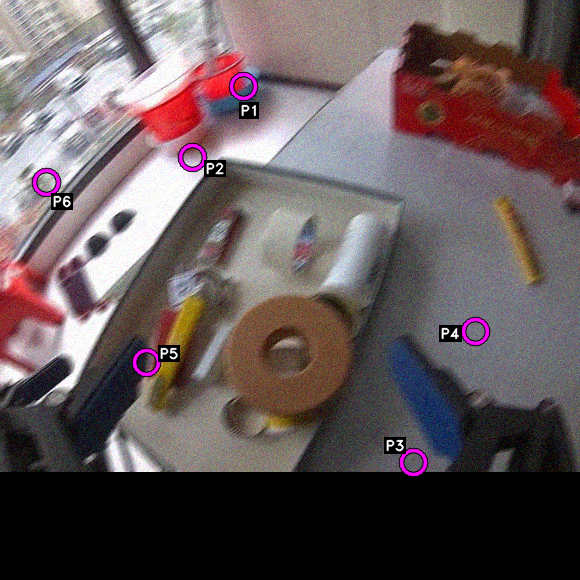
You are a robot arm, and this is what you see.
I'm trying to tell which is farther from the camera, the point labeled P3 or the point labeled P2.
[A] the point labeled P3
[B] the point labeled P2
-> B
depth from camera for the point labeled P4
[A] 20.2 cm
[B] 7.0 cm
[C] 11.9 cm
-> A
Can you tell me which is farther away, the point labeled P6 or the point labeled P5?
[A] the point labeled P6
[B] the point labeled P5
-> A
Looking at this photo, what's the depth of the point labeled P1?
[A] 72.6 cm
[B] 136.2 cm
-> B
